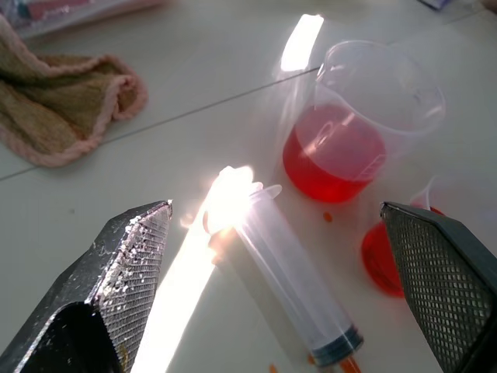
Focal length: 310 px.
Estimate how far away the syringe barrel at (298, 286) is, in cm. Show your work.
True size ≈ 12.1 cm
Opposite edges: (249, 209), (343, 357)
Size in the image = √((343 − 249)² + (357 − 209)²) = 175 px
Depth = focal length × true size ÷ size in the image = 310 × 12.1 ÷ 175 = 21.4 cm
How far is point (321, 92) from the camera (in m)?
0.217
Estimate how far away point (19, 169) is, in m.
0.240
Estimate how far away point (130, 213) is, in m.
0.084
